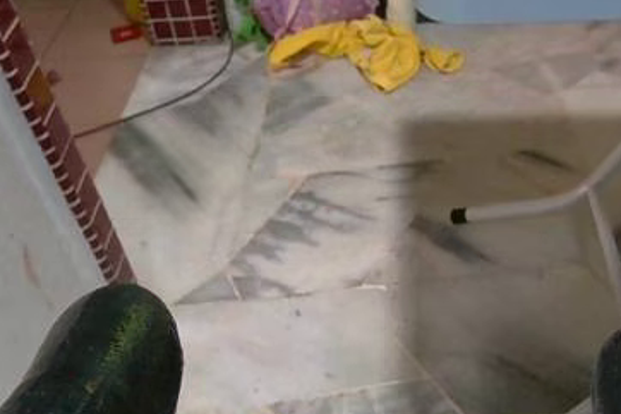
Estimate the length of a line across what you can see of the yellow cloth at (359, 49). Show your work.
Actual span ≈ 36.4 cm
Edge pixels: (290, 35), (455, 70)
Span in the image = sqrt((455 - 290)^2 + (70 - 35)^2) = 169 px
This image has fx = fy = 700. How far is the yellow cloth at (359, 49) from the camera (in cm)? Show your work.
Distance from the camera = focal length * actual span / span in the image = 700 * 36.4 / 169 = 150.8 cm
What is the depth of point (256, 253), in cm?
116.0
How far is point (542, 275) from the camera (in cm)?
109.2
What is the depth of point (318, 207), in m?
1.221
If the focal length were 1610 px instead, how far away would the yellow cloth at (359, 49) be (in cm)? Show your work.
Distance from the camera = focal length * actual span / span in the image = 1610 * 36.4 / 169 = 346.8 cm
